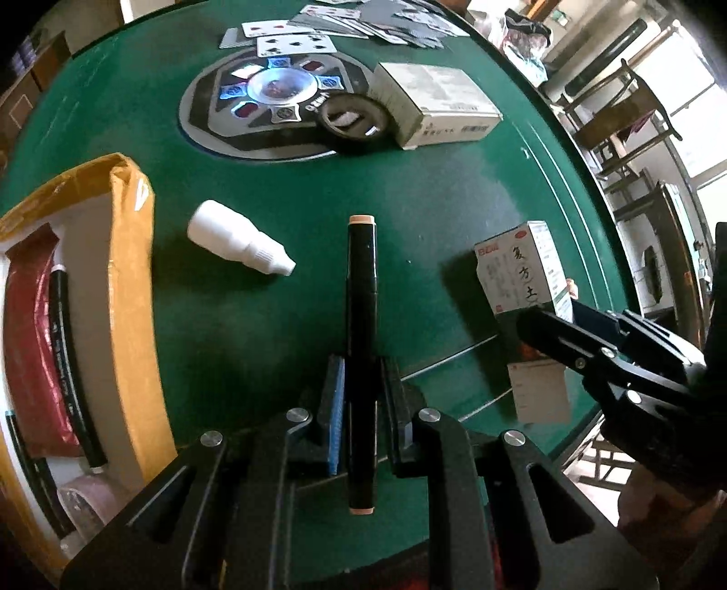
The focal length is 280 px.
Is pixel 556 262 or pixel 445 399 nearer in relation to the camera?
pixel 556 262

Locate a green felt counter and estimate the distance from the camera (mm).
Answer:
[455,191], 208 mm

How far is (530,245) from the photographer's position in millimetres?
111

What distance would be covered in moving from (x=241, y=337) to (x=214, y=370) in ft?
0.08

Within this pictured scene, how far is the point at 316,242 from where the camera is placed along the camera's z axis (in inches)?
6.78

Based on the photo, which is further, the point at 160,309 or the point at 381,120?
the point at 381,120

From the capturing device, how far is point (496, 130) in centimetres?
24.6

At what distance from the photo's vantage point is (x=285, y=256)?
0.501ft

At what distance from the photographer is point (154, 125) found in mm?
160

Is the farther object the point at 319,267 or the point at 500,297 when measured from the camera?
the point at 319,267

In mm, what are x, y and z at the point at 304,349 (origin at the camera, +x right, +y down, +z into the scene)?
(-32, 30, 158)

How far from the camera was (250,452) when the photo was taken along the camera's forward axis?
0.07 metres

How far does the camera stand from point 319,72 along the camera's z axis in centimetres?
20.6

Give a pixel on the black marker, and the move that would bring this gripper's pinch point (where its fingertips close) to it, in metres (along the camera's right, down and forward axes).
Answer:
(362, 291), offset (0.001, -0.038, -0.011)

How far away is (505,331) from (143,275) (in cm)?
20.5

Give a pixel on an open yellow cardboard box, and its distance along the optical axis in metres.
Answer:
[132,282], 0.115 metres

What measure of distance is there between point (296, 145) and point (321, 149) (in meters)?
0.02

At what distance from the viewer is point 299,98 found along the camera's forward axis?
0.19 m

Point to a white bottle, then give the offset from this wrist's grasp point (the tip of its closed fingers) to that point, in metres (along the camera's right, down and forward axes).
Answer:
(239, 243), offset (-0.064, -0.064, 0.008)

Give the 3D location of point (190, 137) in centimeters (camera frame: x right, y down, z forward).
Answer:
(-13.5, -12.7, 16.5)

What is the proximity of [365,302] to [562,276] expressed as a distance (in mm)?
106
